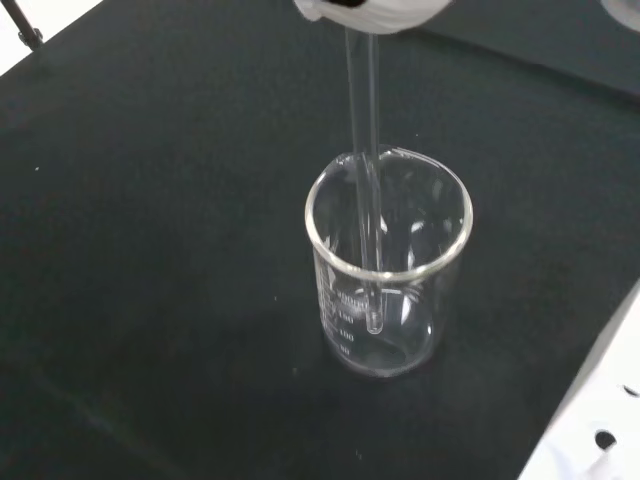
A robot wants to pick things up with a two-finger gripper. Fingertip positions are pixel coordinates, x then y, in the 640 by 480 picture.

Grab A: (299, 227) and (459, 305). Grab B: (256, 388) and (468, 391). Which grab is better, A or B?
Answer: A

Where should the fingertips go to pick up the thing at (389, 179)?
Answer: [[287, 243], [490, 254]]

